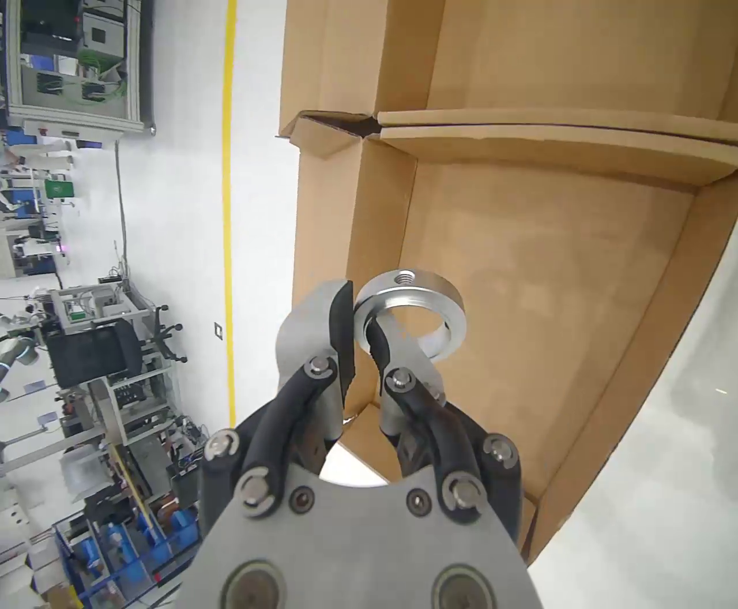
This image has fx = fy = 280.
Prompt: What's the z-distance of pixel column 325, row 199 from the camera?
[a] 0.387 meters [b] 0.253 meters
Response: [a] 0.387 meters

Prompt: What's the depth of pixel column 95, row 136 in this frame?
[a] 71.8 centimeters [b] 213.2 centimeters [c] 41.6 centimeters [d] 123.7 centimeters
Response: [b] 213.2 centimeters

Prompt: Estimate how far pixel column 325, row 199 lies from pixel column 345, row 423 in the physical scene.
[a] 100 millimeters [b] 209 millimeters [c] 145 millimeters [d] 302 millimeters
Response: [d] 302 millimeters

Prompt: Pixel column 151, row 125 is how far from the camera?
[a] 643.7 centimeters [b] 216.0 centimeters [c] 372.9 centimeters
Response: [b] 216.0 centimeters

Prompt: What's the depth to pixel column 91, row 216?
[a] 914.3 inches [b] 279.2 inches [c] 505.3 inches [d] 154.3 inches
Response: [d] 154.3 inches

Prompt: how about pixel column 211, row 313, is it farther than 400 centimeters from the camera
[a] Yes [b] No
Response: [b] No

